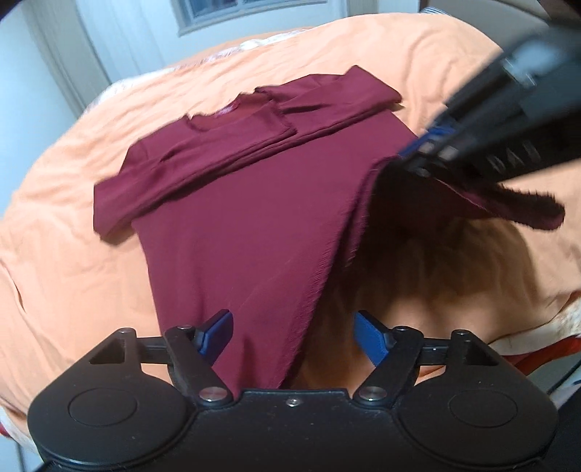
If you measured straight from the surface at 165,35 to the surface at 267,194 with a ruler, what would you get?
About 109.3 inches
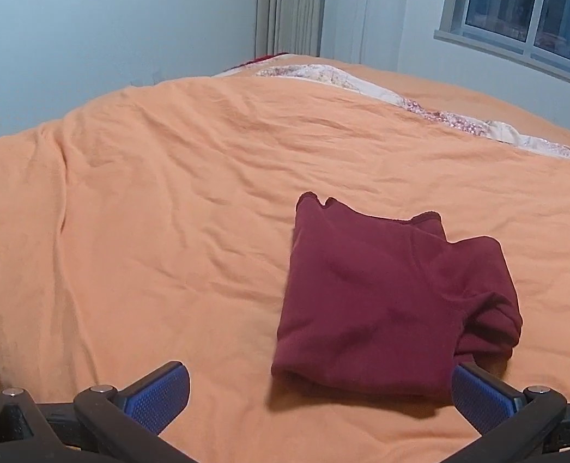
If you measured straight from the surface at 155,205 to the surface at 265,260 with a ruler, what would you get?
About 8.0 inches
